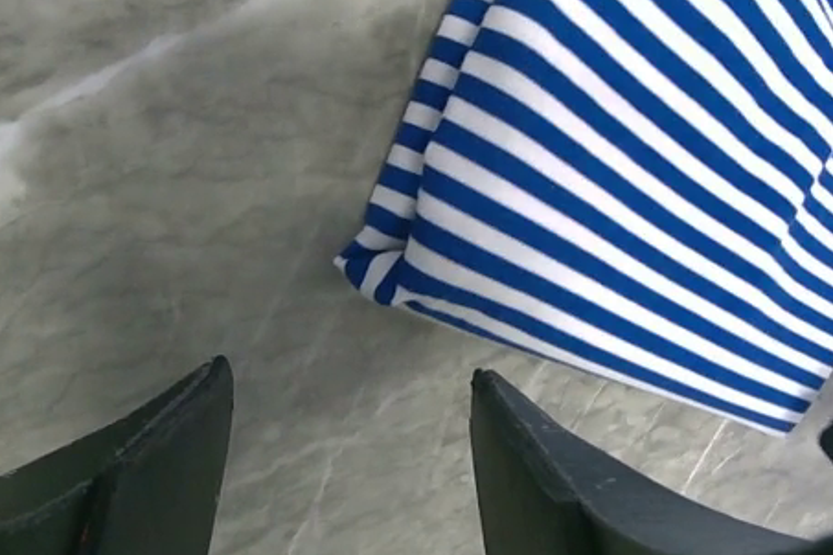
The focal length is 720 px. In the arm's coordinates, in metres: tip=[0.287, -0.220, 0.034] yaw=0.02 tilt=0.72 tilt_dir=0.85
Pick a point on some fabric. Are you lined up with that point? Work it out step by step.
Fabric: at (684, 127)
Going straight down, the gripper lands at: (304, 342)
Offset right in the picture ≈ 0.087 m
Offset up in the picture ≈ 0.047 m
Picture right, in the arm's axes = (cos(yaw), sin(yaw)) = (cos(0.02), sin(0.02)) = (1.000, 0.020)
Picture up, in the arm's axes = (-sin(yaw), cos(yaw)) = (-0.020, 1.000)
Move = offset right * picture right + offset up * picture up = 0.087 * (1.000, 0.020) + 0.047 * (-0.020, 1.000) = (0.086, 0.049) m
New position = tip + move = (0.287, -0.220) + (0.086, 0.049) = (0.373, -0.171) m
Distance to move = sqrt(0.086^2 + 0.049^2) = 0.099 m
Lined up (within 0.02 m)? 0.099 >= 0.02, so no
